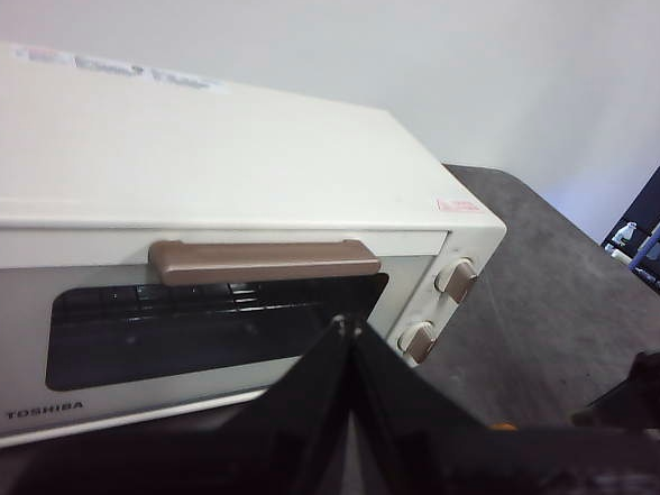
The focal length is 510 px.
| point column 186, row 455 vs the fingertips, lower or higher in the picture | lower |
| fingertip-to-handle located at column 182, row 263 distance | 0.151 meters |
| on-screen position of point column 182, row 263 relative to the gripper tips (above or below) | above |
